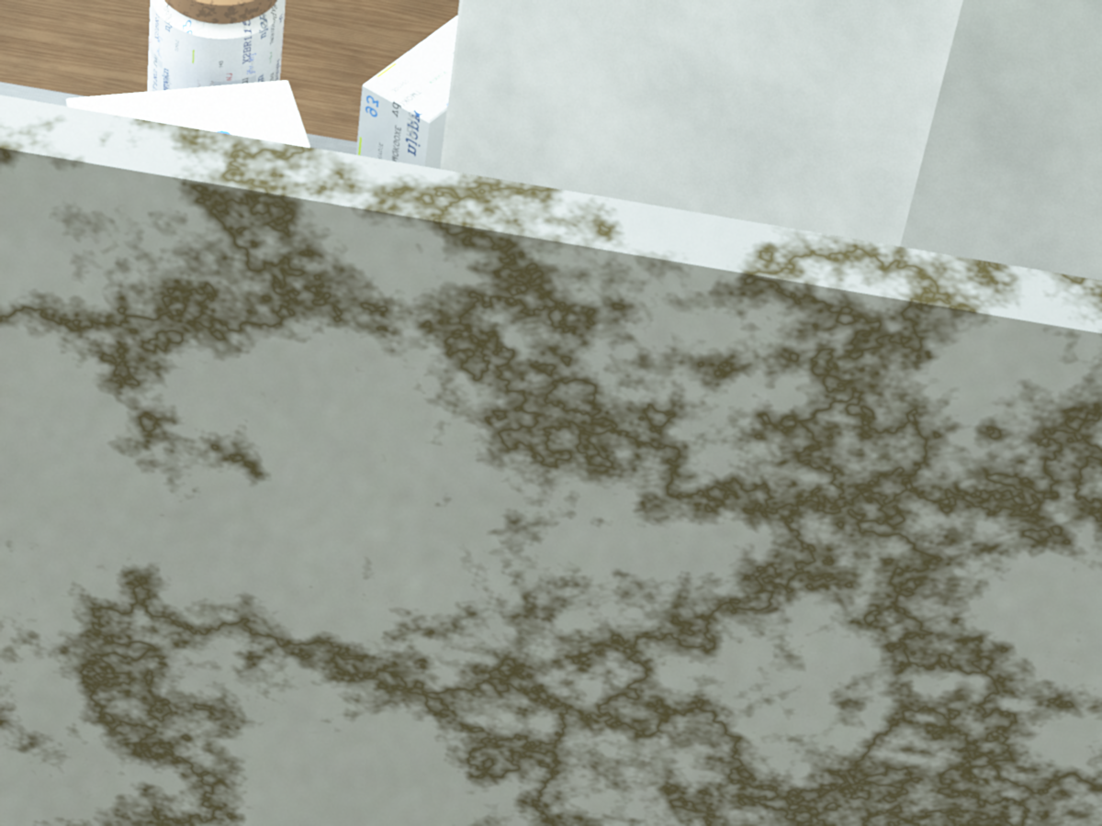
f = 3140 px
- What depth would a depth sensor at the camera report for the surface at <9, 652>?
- ~0.91 metres
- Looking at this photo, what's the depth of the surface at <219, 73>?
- ~1.52 metres
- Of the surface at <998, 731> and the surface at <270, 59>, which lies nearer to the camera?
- The surface at <998, 731>
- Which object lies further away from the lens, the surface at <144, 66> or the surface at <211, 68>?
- The surface at <144, 66>
